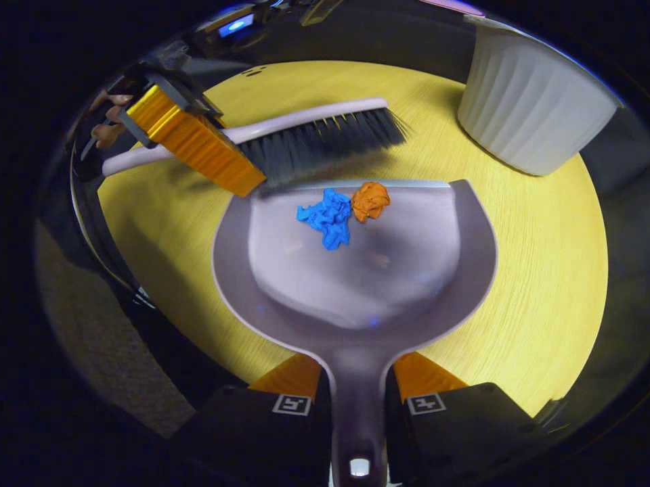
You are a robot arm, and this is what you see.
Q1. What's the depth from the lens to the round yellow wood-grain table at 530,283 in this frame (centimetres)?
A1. About 13.1 centimetres from the camera.

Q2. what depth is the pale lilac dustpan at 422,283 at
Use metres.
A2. About 0.157 metres.

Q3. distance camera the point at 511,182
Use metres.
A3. Depth: 0.176 metres.

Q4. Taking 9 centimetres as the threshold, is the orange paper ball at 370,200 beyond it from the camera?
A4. Yes.

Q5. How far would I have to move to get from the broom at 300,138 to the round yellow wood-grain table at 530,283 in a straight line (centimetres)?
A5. About 24.9 centimetres apart.

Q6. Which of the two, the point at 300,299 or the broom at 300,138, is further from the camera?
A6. The farther one is the point at 300,299.

